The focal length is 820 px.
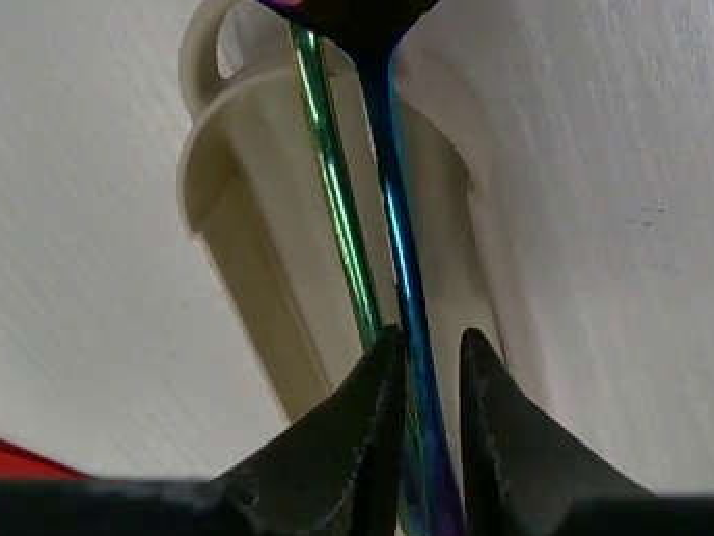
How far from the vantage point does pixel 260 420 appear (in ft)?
0.651

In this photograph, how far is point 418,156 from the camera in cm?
13.6

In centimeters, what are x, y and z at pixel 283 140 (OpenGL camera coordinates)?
(-1.2, 2.2, -14.0)

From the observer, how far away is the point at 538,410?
0.334 feet

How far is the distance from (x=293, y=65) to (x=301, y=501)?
7.4 cm

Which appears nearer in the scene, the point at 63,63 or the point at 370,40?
the point at 370,40

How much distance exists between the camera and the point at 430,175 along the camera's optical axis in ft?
0.455

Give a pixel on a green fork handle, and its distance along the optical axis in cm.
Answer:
(328, 165), 13.1 cm

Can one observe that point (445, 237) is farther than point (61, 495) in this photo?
Yes

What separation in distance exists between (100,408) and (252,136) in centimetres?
9.7

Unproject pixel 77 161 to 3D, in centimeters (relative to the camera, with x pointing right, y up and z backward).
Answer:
(-5.3, 2.1, -16.1)

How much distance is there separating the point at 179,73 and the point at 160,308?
5.7 centimetres

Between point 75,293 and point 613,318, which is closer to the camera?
point 613,318

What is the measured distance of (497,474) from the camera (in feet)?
0.269

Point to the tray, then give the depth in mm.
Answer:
[225,185], 145 mm

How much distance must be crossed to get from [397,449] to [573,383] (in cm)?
7.1

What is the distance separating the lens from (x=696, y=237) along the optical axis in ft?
0.472

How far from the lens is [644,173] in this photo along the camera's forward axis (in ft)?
0.451

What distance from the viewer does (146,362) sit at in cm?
19.3
